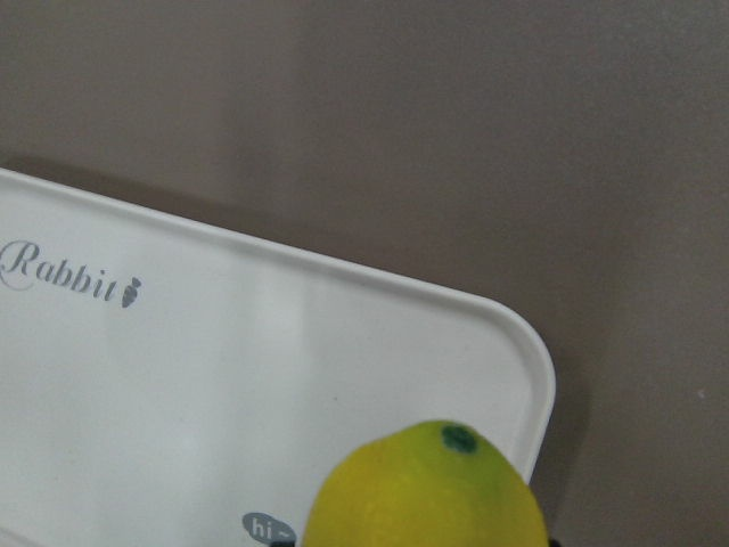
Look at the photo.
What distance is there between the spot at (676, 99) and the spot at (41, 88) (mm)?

272

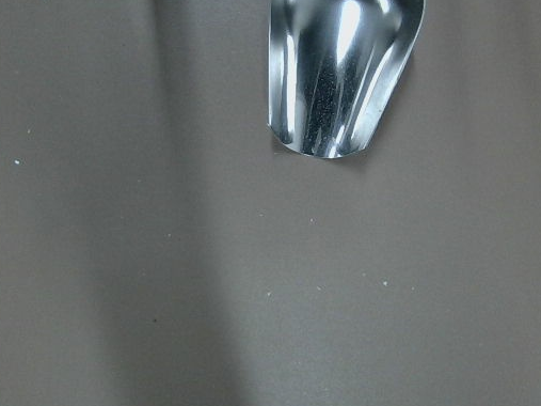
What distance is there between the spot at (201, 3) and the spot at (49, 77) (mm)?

119

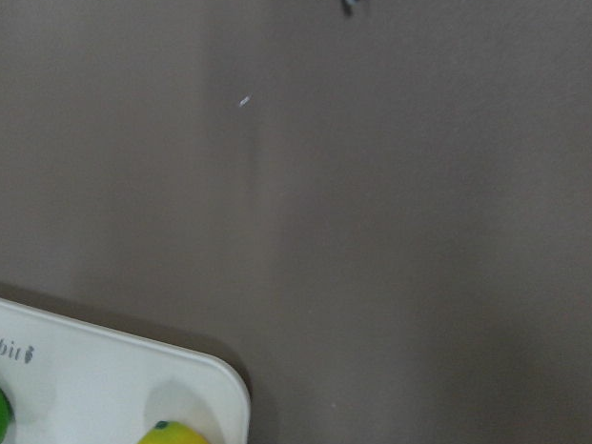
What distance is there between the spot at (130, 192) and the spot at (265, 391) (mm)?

165

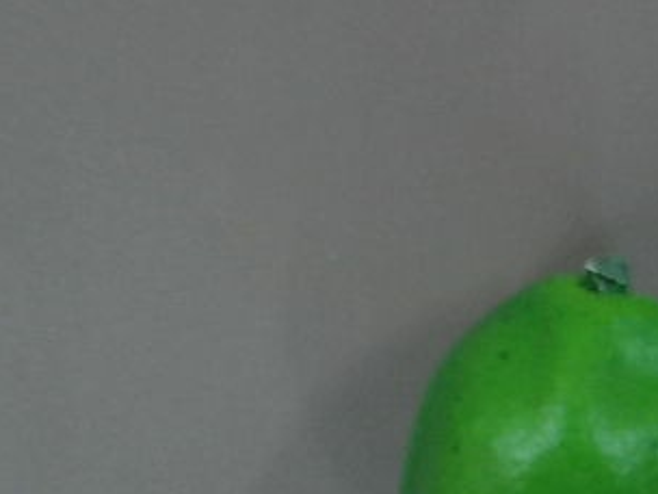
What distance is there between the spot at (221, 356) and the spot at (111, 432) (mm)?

26

